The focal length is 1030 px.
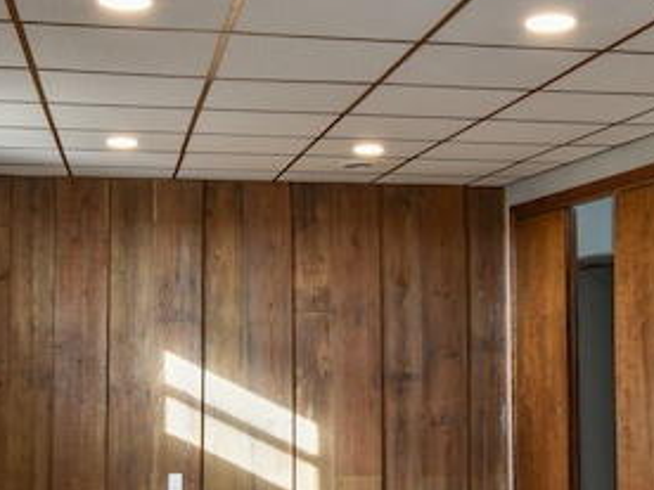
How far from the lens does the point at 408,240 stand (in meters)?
6.52

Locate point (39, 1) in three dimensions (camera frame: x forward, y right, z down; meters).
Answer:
(2.72, -0.75, -0.64)

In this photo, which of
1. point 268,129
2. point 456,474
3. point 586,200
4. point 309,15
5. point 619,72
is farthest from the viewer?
point 456,474

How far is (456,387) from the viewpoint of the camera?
6505 mm

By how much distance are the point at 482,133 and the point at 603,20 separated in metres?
1.83

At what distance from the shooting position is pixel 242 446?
6225 mm

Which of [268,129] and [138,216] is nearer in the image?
[268,129]

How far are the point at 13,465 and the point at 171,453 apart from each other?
0.92 metres

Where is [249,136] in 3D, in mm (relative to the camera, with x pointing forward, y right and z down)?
(4796, -357, -504)

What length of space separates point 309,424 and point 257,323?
2.32 ft

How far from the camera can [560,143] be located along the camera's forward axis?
4991 mm

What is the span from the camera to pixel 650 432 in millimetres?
4794

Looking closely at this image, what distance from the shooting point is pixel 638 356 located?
491 cm

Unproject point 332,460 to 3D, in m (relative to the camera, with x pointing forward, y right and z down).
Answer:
(6.32, 0.04, 1.33)

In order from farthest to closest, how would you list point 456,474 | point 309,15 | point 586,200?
point 456,474
point 586,200
point 309,15

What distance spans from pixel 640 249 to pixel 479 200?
6.04ft

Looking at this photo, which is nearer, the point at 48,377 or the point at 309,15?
the point at 309,15

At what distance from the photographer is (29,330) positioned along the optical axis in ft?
19.9

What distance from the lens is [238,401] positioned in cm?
625

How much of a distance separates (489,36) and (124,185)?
3610 mm

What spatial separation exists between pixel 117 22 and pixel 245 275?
349cm

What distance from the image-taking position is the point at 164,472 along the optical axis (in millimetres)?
6119

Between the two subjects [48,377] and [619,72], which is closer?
[619,72]
